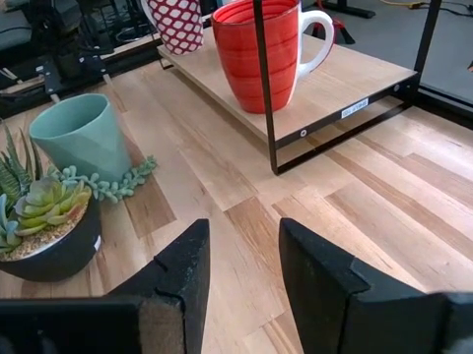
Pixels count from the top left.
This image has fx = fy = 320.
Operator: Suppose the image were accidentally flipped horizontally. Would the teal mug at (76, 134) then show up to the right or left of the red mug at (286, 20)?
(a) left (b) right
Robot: (b) right
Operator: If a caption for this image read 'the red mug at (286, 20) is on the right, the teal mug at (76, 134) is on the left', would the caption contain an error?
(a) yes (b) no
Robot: (b) no
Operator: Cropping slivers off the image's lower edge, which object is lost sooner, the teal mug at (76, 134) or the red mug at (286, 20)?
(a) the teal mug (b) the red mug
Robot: (a) the teal mug
